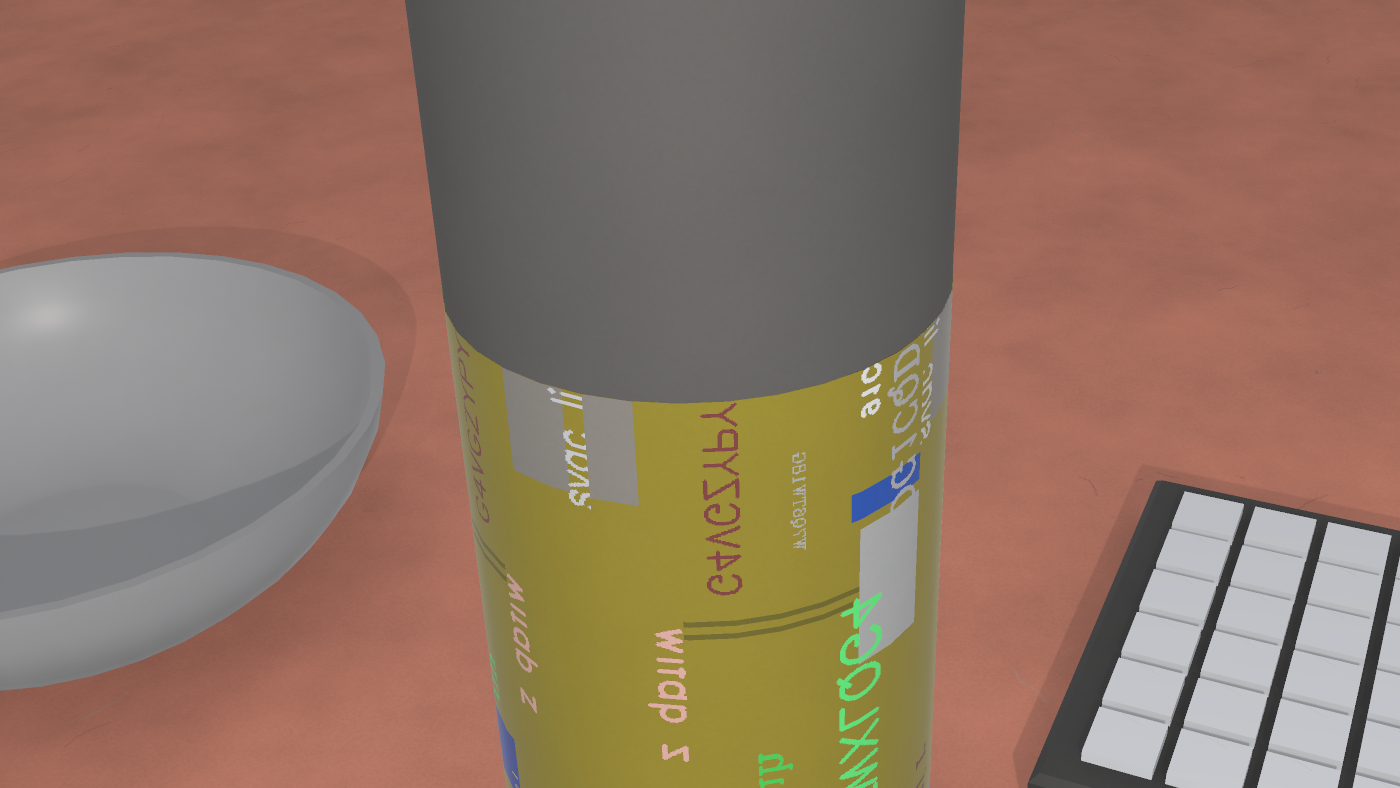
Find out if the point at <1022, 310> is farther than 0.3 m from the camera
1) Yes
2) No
1) Yes

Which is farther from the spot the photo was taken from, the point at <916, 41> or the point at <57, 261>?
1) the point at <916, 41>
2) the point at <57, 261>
2) the point at <57, 261>

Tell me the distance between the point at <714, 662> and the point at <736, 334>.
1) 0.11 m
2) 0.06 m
2) 0.06 m

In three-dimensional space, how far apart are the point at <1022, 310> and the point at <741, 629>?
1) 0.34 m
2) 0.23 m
1) 0.34 m

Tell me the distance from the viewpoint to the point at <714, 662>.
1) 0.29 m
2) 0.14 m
1) 0.29 m

